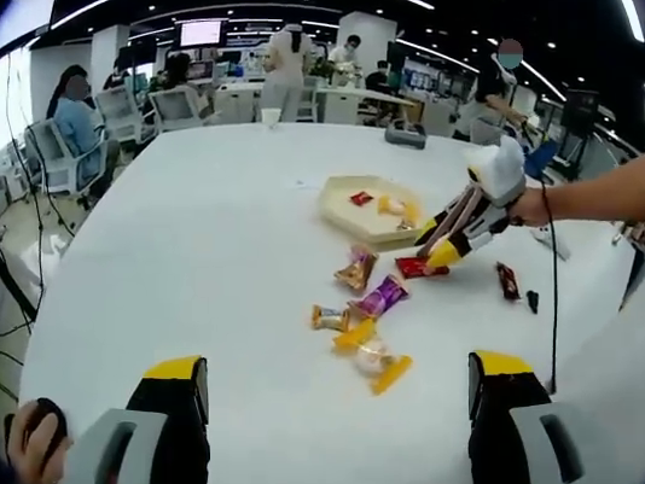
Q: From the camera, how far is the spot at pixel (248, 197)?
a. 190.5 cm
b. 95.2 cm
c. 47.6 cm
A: c
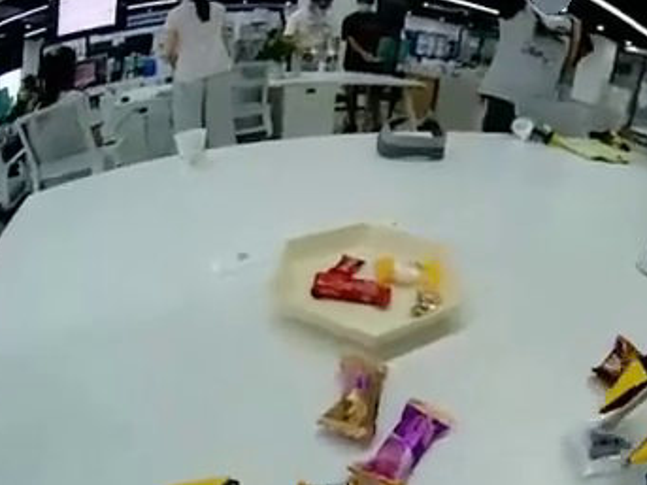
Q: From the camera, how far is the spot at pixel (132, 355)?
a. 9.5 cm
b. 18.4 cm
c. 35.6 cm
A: c
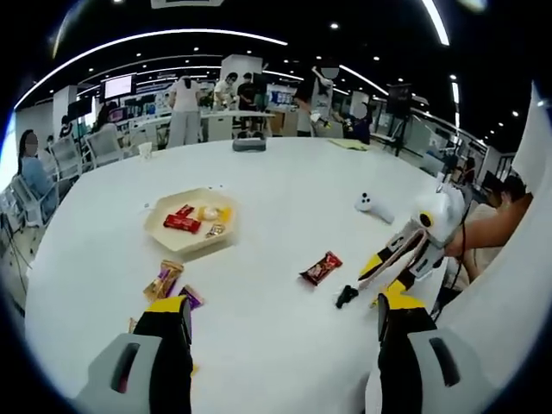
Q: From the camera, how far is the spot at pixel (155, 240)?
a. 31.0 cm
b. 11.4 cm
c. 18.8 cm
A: a
